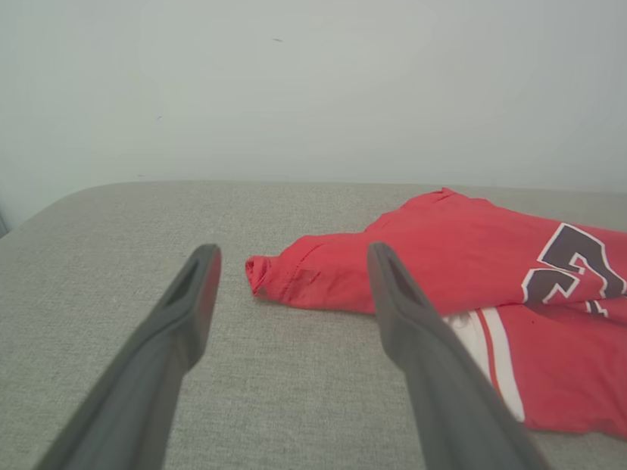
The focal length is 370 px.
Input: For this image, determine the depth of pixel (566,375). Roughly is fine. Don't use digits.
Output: two hundred ten millimetres
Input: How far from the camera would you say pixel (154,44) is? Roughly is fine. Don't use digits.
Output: five hundred seventy-four millimetres
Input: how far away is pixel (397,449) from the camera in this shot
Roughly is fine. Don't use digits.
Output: one hundred ninety-six millimetres
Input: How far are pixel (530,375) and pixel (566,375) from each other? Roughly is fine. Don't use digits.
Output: nineteen millimetres
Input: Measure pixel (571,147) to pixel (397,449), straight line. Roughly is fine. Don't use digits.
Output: six hundred twenty-eight millimetres
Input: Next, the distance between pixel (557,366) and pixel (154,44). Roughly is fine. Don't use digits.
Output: six hundred fifty-seven millimetres
